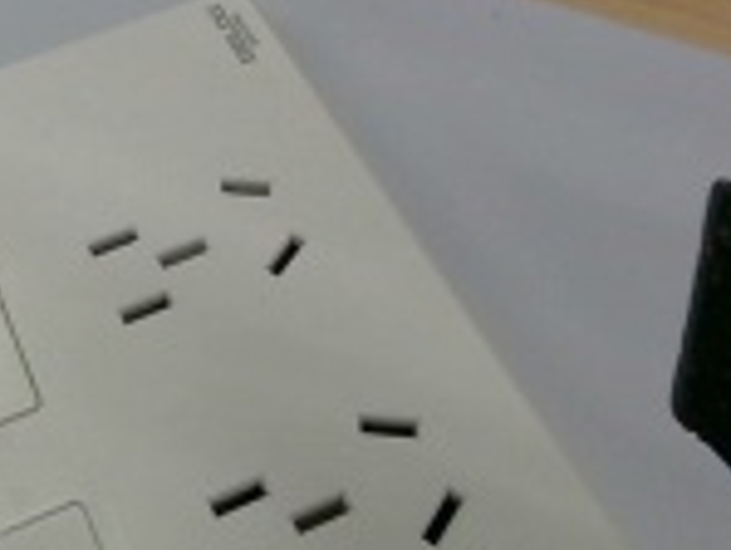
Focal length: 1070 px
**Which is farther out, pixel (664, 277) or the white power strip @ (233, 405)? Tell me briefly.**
That would be pixel (664, 277).

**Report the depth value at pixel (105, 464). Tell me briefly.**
The depth is 15 cm.

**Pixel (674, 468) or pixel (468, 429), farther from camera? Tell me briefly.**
Pixel (674, 468), it's more distant.

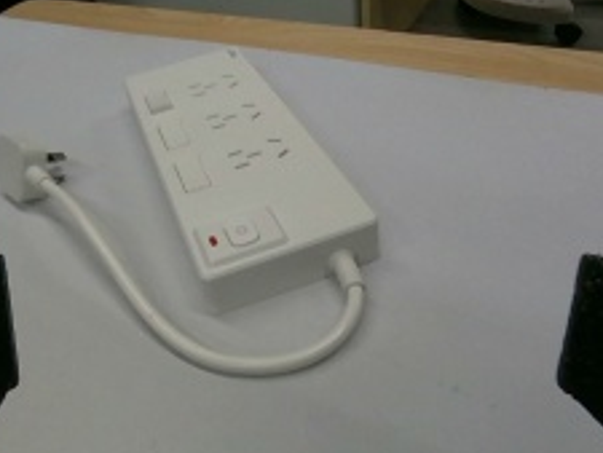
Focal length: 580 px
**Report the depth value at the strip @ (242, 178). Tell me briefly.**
The depth is 30 cm.

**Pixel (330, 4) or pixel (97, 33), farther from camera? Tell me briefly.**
Pixel (330, 4), it's more distant.

